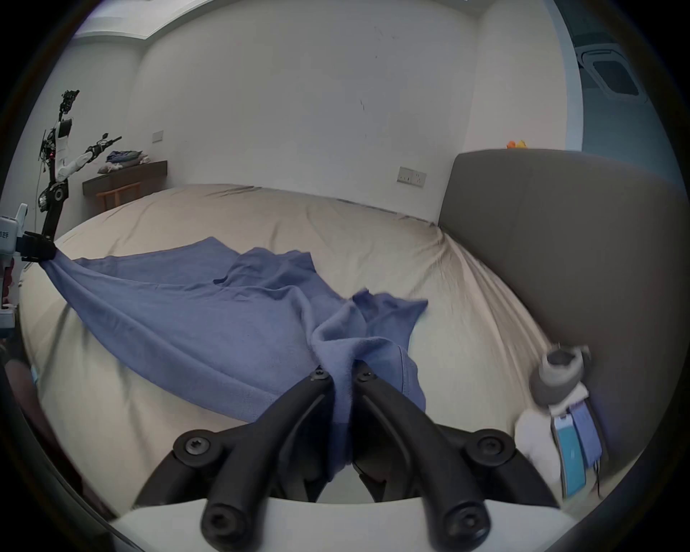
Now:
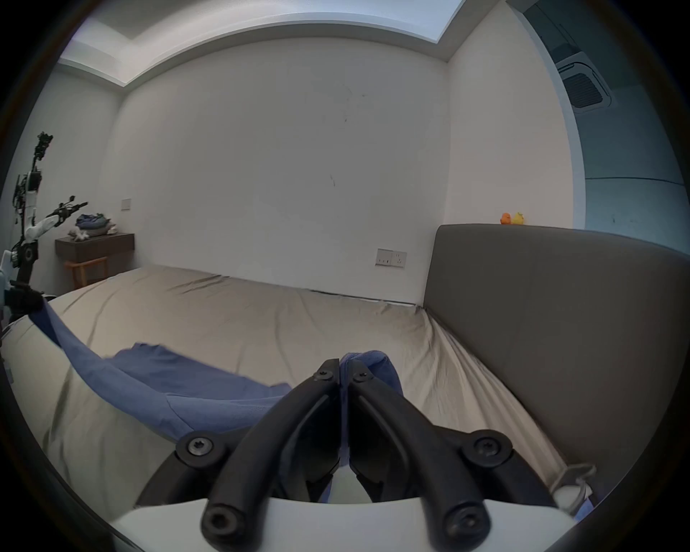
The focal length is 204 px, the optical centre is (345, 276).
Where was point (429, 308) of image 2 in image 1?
[444, 226]
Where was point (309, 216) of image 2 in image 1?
[339, 134]
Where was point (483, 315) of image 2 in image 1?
[487, 222]
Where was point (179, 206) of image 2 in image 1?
[214, 130]
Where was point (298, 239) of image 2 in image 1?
[328, 153]
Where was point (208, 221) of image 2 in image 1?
[244, 140]
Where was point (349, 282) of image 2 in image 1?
[371, 194]
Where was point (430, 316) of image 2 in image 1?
[443, 231]
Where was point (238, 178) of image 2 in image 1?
[274, 102]
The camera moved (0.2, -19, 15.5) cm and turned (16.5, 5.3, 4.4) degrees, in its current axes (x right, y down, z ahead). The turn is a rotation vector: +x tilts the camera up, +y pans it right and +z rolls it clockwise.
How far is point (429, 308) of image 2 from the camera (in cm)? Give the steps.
Same point in image 1: (444, 226)
Lens distortion: too large to triangulate
Depth ≈ 105.3 cm
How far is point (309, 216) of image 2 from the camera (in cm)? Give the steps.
Same point in image 1: (339, 134)
Lens distortion: too large to triangulate
Depth ≈ 107.8 cm
